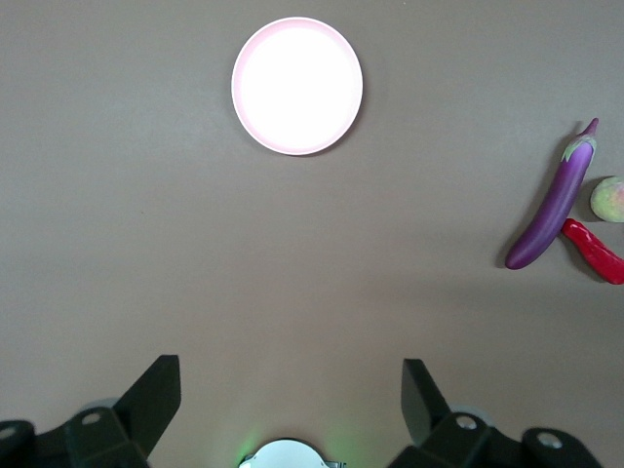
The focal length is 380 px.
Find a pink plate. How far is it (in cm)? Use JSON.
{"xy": [297, 72], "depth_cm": 58.1}
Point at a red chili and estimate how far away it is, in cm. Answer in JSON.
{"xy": [603, 260], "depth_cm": 58.2}
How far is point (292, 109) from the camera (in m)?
0.592
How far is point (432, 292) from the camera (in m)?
0.641
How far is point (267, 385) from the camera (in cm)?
69.2
